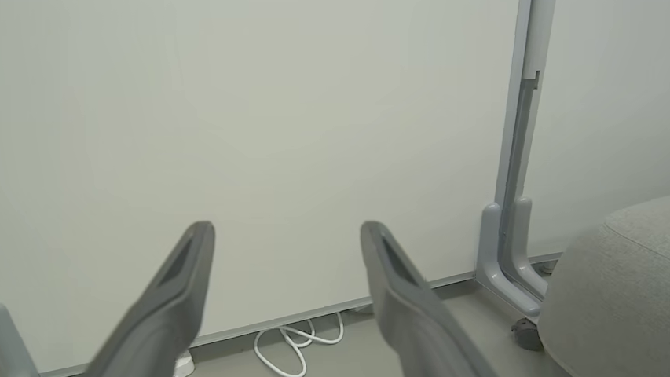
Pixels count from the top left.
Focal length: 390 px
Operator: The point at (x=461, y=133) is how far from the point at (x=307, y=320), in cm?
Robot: I'd say 52.3 centimeters.
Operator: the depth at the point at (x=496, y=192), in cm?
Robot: Roughly 85.0 centimeters.
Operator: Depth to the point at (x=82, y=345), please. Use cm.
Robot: Estimated at 64.9 centimeters.
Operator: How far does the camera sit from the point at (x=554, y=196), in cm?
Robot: 91.2 centimeters or so.
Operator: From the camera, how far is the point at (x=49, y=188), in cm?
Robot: Somewhere near 54.9 centimeters.
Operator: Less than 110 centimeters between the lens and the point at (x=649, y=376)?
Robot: Yes.
